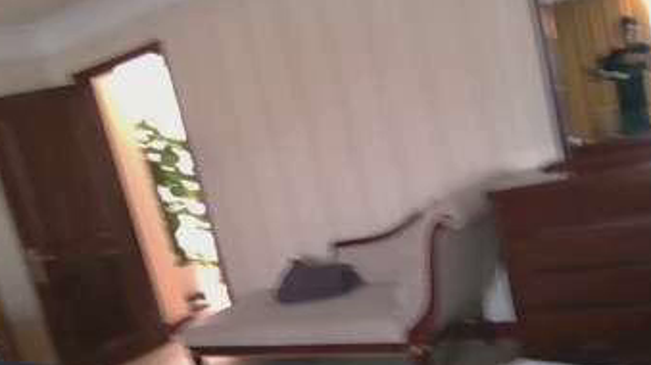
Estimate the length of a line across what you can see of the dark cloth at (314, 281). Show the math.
Real size: about 45.1 cm
Endpoints: (281, 281), (361, 281)
Size in pixels = 361 - 281 = 80 px
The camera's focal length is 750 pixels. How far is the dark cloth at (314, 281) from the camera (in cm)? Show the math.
Distance = focal length * real size / size in pixels = 750 * 45.1 / 80 = 422.8 cm
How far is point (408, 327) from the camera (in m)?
3.422
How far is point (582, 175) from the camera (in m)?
3.033
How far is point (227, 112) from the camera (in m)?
4.547
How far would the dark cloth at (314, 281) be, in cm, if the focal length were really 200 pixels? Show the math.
Distance = focal length * real size / size in pixels = 200 * 45.1 / 80 = 112.8 cm
